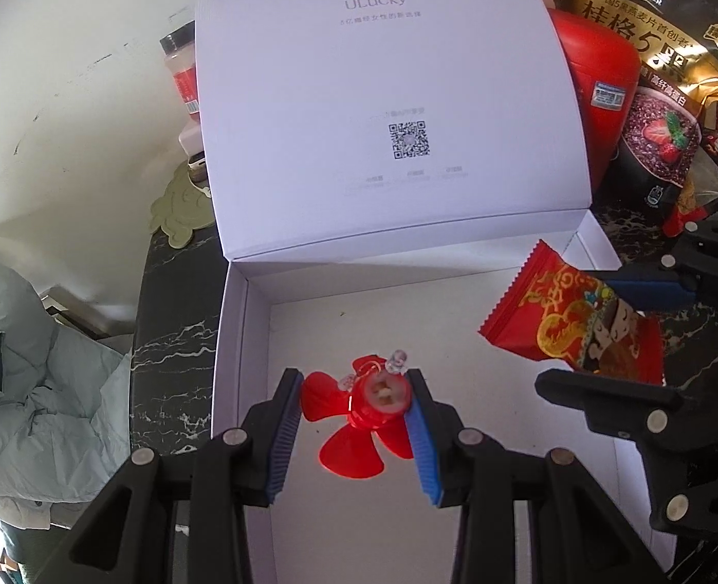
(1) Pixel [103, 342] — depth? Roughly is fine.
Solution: 0.55 meters
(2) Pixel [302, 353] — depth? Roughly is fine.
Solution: 0.19 meters
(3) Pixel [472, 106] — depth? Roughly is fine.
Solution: 0.14 meters
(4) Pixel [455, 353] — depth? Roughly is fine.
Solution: 0.18 meters
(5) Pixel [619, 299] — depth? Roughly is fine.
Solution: 0.10 meters
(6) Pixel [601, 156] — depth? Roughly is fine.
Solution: 0.18 meters
